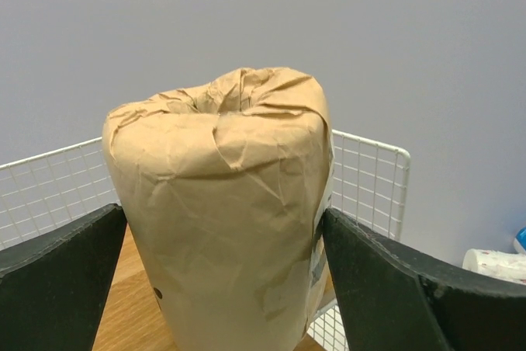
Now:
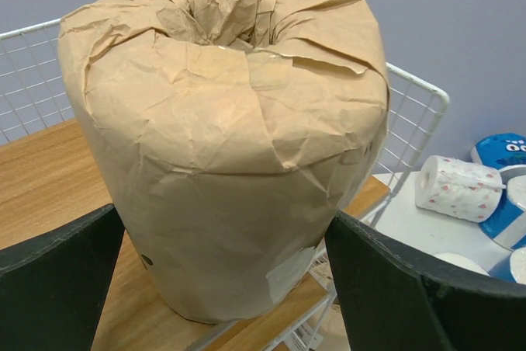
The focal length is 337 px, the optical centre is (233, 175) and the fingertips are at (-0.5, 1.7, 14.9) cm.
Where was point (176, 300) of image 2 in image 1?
[186, 341]
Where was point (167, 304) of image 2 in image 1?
[179, 350]
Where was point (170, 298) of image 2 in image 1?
[181, 341]
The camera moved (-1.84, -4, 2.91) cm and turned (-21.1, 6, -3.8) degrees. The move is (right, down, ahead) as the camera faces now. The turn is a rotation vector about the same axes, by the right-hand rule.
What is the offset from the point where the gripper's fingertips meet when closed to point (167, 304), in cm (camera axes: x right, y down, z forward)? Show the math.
Match in image 1: (179, 350)
Lens distortion: small
Without the rotation = (179, 350) rotated by (21.1, -6, 3.8) degrees = (143, 210)
Parallax in y = 210 − 304 = -94 px
Pixels from centre = 210 − 175 = 35 px
Depth = (focal length × move down − pixels from centre × move ahead) / parallax = (337 × (-4) − 35 × 2.91) / (-94) = (-1348 − 101.85) / (-94) = -1449.85 / (-94) = 15.4 cm
Right of the camera = (x − centre x) × depth / focal length = (167 − 233) × 15.4 / 337 = -3.0 cm
Down from the camera = (y − centre y) × depth / focal length = (304 − 175) × 15.4 / 337 = 5.9 cm
From the fingertips = (right, down, depth) − fingertips = (-3.0, 5.9, 15.4) − (-0.5, 1.7, 14.9) = (-2.5, 4.2, 0.5) cm
Between the fingers? no
